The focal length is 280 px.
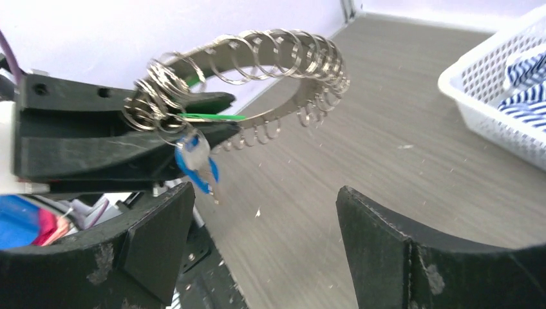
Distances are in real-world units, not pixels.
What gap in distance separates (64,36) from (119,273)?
0.697 metres

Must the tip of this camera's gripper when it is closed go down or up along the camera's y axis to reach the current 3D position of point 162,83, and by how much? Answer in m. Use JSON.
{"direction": "up", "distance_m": 0.053}

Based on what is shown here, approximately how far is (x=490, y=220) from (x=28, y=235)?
3.238ft

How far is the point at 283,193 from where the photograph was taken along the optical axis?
1.766 feet

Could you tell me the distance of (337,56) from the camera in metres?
0.155

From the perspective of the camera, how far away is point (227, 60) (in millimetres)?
132

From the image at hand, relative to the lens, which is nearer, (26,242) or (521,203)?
(521,203)

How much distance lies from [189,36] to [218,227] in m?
0.479

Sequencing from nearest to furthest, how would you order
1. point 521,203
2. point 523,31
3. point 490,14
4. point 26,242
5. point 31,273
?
point 31,273 → point 521,203 → point 523,31 → point 490,14 → point 26,242

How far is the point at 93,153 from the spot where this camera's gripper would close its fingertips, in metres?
0.104

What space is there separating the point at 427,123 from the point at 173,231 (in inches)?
20.01

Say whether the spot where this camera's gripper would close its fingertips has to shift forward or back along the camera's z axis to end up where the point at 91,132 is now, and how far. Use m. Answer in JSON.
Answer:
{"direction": "forward", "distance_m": 0.031}

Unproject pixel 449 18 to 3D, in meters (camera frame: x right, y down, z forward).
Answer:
(0.424, -0.327, 0.648)

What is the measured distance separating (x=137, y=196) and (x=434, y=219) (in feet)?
1.564

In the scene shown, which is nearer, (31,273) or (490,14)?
(31,273)

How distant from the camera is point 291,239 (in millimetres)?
469

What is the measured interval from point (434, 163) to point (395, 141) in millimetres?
79

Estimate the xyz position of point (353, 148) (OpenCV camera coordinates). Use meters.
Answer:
(0.160, -0.019, 0.535)

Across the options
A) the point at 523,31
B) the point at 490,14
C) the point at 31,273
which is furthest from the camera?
the point at 490,14

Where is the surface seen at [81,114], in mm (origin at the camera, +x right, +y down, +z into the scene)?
(-115, -27, 169)

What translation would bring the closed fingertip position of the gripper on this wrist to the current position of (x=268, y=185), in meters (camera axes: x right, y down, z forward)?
(0.001, 0.037, 0.418)

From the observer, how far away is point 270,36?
0.126 meters

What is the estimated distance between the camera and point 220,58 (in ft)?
0.428

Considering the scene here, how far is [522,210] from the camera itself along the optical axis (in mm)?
356

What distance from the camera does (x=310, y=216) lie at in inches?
18.99

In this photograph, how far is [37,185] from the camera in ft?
0.531

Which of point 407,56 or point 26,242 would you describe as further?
point 26,242
